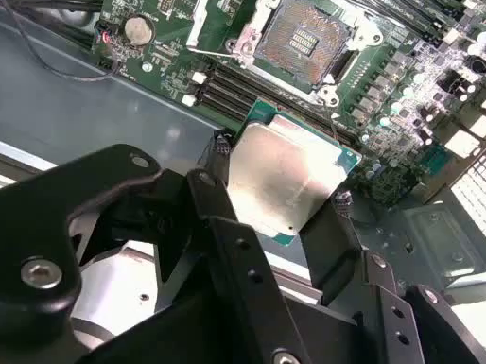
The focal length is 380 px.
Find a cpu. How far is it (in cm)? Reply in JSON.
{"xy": [290, 166], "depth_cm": 15.1}
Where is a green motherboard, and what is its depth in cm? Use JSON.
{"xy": [399, 82], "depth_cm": 29.9}
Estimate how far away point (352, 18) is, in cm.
27.1
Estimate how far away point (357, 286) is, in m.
0.110
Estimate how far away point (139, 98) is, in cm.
29.6
